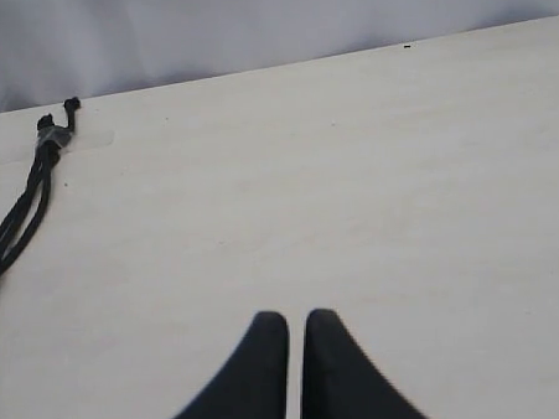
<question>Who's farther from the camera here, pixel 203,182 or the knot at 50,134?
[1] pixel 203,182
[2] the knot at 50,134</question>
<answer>2</answer>
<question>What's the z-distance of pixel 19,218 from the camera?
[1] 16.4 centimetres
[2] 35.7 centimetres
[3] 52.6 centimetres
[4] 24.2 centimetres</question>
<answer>3</answer>
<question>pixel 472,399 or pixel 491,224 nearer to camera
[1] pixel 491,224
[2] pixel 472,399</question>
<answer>2</answer>
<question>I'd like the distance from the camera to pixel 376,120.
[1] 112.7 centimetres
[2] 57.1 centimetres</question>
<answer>2</answer>
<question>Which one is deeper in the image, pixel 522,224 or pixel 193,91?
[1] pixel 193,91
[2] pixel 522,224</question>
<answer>1</answer>
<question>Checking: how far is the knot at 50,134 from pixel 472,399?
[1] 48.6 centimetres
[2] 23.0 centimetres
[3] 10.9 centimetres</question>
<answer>1</answer>
